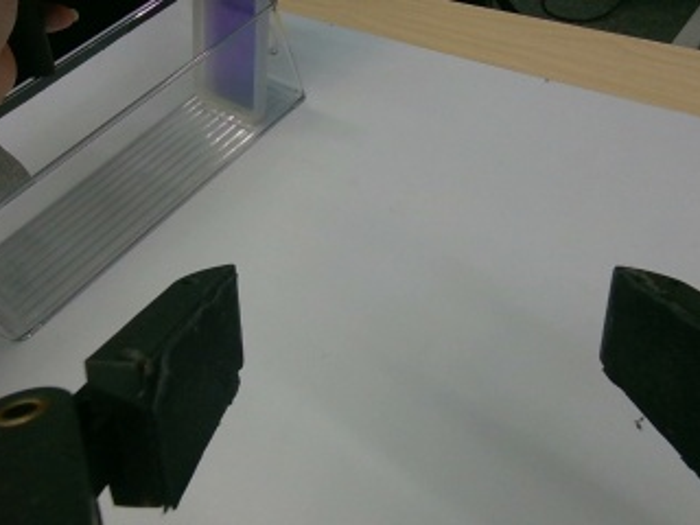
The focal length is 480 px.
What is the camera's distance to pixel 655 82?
0.31 m

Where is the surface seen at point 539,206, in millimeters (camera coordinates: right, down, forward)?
(103, -30, 253)

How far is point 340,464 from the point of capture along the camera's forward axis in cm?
20.3

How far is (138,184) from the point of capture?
340mm

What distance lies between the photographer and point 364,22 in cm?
43.7

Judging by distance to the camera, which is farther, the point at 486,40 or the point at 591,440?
the point at 486,40

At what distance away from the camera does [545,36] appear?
369mm

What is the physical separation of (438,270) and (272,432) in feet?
0.37

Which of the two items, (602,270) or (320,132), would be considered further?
(320,132)

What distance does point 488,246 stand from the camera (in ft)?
0.81

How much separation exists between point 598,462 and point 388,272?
129 mm

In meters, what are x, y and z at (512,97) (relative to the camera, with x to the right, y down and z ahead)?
(0.108, -0.109, 0.306)

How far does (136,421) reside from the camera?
6.5cm

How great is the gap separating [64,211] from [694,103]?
43.1 cm

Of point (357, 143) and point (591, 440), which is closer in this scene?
point (591, 440)

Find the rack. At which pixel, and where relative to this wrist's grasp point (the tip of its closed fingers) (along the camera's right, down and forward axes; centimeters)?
(114,230), offset (-16.8, -2.7, 20.7)

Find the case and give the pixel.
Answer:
(230, 42)

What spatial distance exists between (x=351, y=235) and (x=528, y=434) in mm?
139

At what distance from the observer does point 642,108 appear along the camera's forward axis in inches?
10.82
